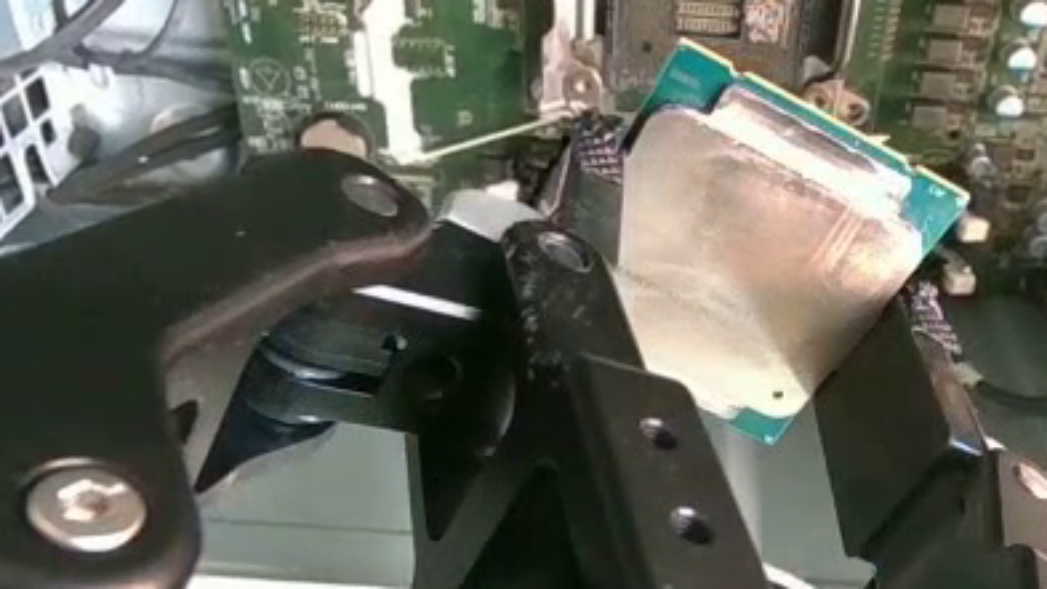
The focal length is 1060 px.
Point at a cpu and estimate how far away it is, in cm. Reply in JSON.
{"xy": [760, 262], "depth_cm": 14.5}
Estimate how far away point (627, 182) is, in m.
0.14
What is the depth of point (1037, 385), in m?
0.33
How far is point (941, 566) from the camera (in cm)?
11.3
